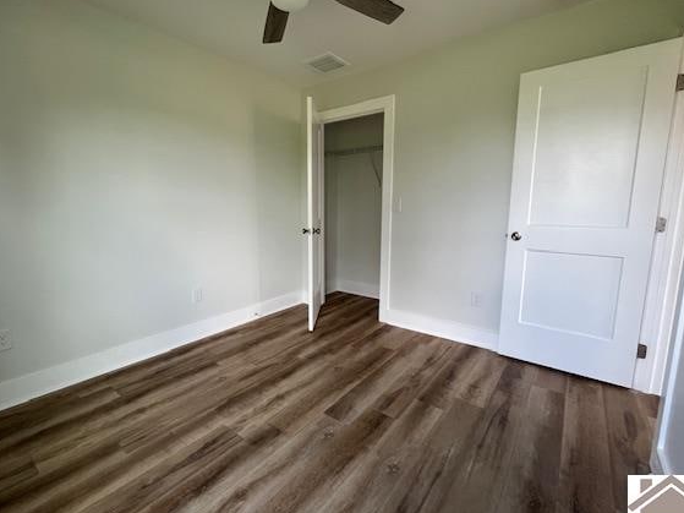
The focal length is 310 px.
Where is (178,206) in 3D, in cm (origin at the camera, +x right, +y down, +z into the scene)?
(-134, -41, 247)

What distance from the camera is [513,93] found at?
92.7 inches

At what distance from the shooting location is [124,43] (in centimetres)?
206

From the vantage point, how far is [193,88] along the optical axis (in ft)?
8.12

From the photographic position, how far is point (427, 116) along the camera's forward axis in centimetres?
272

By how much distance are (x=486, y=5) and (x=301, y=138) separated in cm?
206

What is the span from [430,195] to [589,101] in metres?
1.16

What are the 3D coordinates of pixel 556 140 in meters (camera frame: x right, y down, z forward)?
(1.41, -0.78, 2.17)

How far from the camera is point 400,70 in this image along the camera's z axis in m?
2.81

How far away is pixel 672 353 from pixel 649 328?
0.80 meters

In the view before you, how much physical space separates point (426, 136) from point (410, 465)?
239cm

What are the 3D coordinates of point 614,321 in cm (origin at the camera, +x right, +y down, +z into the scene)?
(174, 41, 214)

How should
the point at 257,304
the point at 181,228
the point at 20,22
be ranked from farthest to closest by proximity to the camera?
1. the point at 257,304
2. the point at 181,228
3. the point at 20,22

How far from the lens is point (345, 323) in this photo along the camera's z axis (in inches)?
125

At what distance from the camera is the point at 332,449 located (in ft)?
5.12

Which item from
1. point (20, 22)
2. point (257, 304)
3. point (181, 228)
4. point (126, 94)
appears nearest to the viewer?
point (20, 22)

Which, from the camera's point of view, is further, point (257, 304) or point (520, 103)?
point (257, 304)

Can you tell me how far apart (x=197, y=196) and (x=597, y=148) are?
289 centimetres

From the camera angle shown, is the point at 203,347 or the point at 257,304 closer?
the point at 203,347

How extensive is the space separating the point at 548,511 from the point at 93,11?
11.7 ft

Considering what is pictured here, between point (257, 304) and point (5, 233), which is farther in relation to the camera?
point (257, 304)

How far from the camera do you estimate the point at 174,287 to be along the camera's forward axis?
2.52 metres

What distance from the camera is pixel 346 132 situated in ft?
13.3
